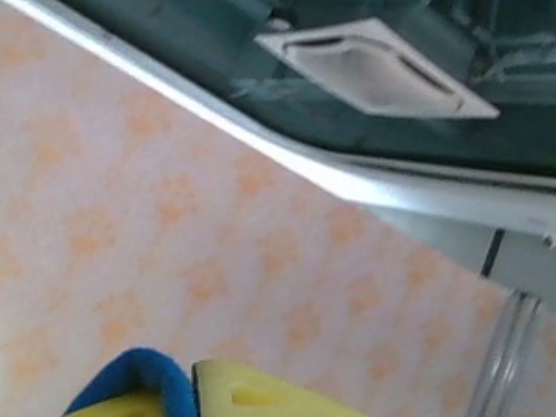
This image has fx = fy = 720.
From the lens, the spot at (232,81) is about 426.6 cm away.
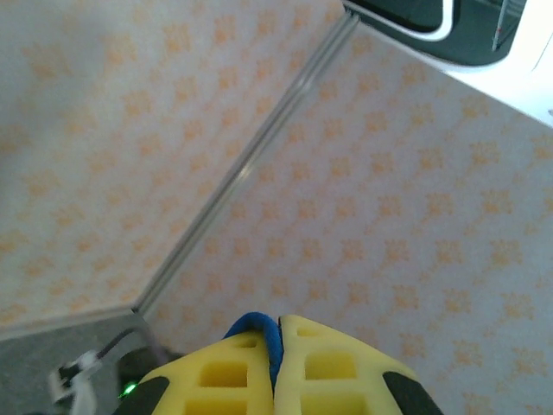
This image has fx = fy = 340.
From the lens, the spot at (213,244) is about 90.2 cm away.
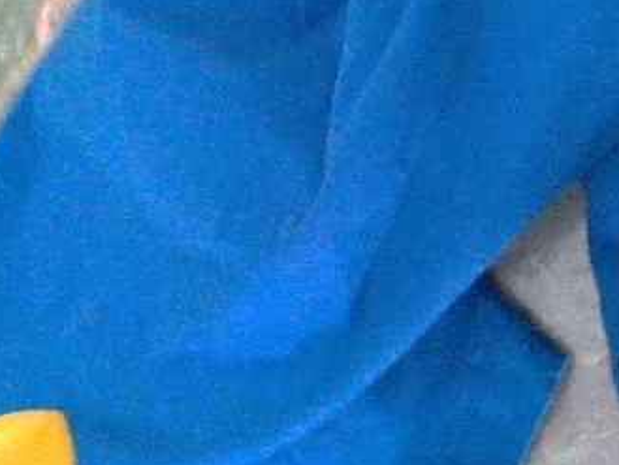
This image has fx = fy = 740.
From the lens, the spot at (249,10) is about 24.6 cm away.
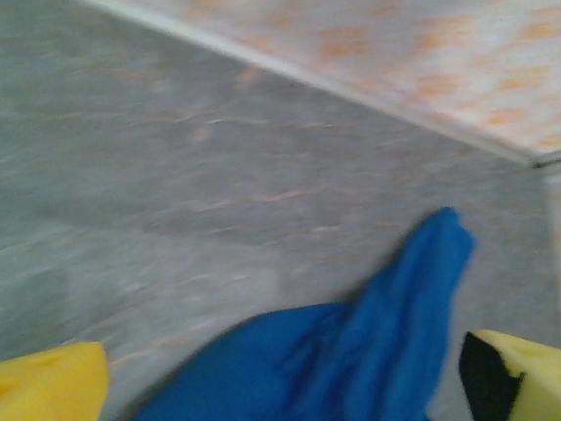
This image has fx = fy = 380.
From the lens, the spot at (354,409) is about 31.6 cm away.
